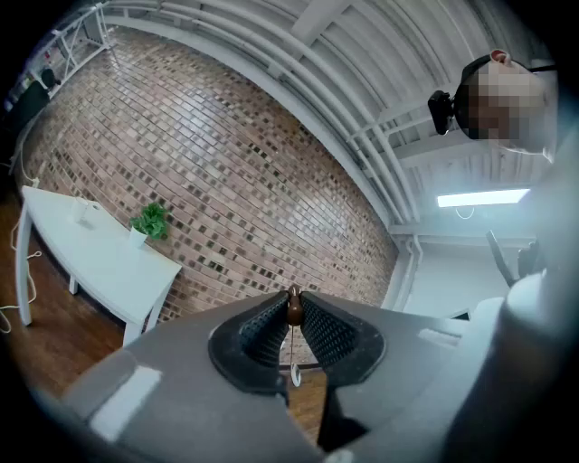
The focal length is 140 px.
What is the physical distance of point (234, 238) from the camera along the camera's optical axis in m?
0.929

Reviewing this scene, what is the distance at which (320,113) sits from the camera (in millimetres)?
1310

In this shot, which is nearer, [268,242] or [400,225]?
[268,242]

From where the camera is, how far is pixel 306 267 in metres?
1.235

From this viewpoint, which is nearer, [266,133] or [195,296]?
[195,296]

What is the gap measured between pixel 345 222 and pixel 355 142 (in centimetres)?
88.5

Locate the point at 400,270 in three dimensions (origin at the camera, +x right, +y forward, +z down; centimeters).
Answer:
(215.7, 220.6, 84.2)

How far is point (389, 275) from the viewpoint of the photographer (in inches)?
87.07

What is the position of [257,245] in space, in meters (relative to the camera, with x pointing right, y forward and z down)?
(-0.252, 1.010, 0.131)

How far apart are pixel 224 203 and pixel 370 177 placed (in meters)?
1.871

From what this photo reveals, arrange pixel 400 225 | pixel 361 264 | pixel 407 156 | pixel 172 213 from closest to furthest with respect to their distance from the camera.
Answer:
pixel 172 213
pixel 407 156
pixel 361 264
pixel 400 225

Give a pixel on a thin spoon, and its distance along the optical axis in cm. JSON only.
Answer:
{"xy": [295, 310], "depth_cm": 9.6}

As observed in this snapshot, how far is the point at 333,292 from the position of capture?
143.3 cm

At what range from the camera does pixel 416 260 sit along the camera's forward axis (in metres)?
1.898

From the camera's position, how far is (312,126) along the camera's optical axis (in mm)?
1235

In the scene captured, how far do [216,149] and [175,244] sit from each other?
28.28 inches

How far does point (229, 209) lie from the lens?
90.5 centimetres

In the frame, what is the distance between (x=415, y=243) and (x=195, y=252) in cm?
275.2
